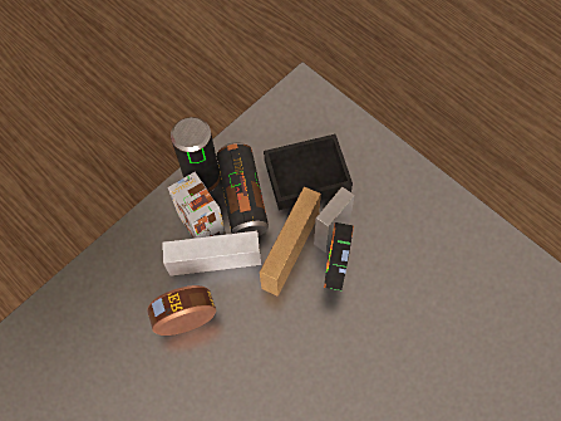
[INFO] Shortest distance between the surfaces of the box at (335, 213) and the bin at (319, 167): 30 millimeters
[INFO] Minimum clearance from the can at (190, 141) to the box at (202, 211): 11 millimeters
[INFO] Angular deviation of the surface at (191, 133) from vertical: 90°
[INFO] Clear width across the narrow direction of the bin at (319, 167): 74 millimeters
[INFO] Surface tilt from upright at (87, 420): 90°
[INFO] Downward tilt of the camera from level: 66°
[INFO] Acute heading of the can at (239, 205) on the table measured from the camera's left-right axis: 78°
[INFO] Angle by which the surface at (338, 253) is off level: 0°
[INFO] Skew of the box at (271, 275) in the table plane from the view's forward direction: 28°
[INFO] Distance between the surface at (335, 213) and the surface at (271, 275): 116 millimeters
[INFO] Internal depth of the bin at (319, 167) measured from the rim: 24 millimeters
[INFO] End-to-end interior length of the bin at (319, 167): 99 millimeters
